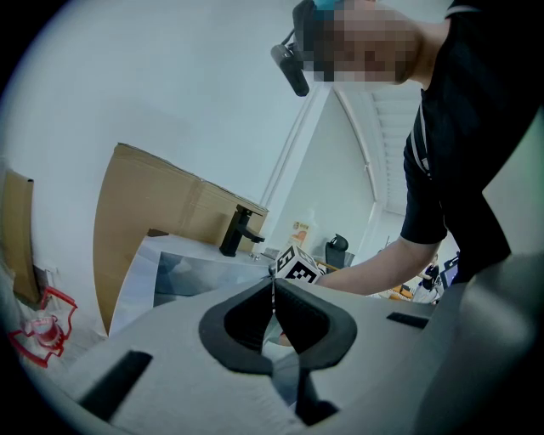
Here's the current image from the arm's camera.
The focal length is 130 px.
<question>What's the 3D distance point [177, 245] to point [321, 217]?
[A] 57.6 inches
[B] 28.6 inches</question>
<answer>[A]</answer>
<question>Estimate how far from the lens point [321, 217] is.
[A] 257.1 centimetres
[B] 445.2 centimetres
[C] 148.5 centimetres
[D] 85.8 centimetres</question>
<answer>[C]</answer>
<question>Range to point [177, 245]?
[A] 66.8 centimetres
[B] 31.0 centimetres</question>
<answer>[B]</answer>
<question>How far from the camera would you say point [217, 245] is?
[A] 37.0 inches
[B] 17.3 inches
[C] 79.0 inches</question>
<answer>[B]</answer>
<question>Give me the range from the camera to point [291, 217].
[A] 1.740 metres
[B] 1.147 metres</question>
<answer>[B]</answer>
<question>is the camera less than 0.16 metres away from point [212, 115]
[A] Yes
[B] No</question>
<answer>[B]</answer>
